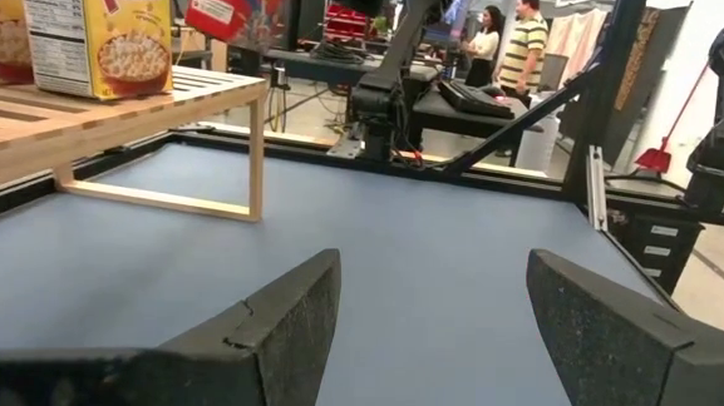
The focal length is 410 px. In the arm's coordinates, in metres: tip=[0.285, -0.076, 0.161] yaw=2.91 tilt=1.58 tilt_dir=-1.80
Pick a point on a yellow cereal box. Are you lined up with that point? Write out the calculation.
Yellow cereal box: at (95, 5)
Spot straight below the gripper: below the picture
Offset right in the picture ≈ -0.194 m
Offset up in the picture ≈ 0.152 m
Picture right, in the arm's axes = (cos(yaw), sin(yaw)) = (cos(2.91), sin(2.91)) = (-0.973, 0.230)
Picture up, in the arm's axes = (-sin(yaw), cos(yaw)) = (-0.230, -0.973)
Move = offset right * picture right + offset up * picture up = -0.194 * (-0.973, 0.230) + 0.152 * (-0.230, -0.973) = (0.154, -0.193) m
Goal = tip + move = (0.285, -0.076) + (0.154, -0.193) = (0.439, -0.269) m
Length of the move = sqrt(0.154^2 + (-0.193)^2) = 0.247 m
Lined up (within 0.02 m)? 0.247 >= 0.02, so no
